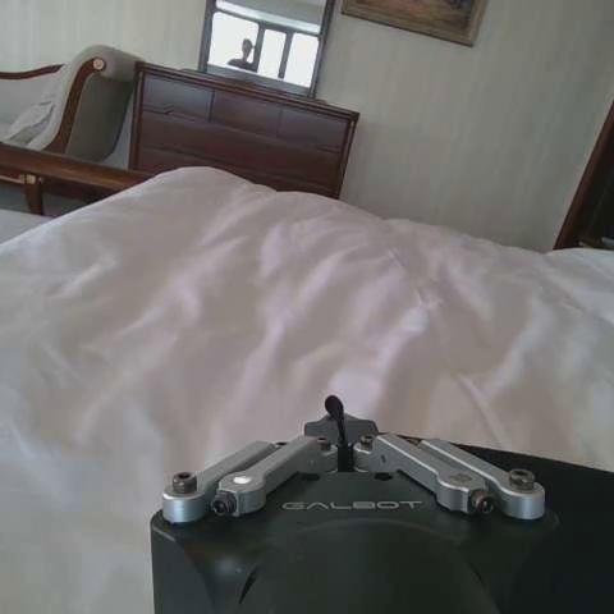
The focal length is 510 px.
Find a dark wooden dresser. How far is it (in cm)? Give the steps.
Position in the image: (244, 128)
Edge pixels: (134, 116), (349, 154)
Size in pixels = √((349 - 134)² + (154 - 116)²) = 218 px
True size ≈ 113.5 cm
Depth = focal length × true size / size in pixels = 510 × 113.5 / 218 = 265.5 cm
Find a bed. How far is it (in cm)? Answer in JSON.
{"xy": [282, 308], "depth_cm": 54.1}
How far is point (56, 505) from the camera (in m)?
0.245
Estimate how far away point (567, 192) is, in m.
3.272
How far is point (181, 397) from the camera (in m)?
0.350
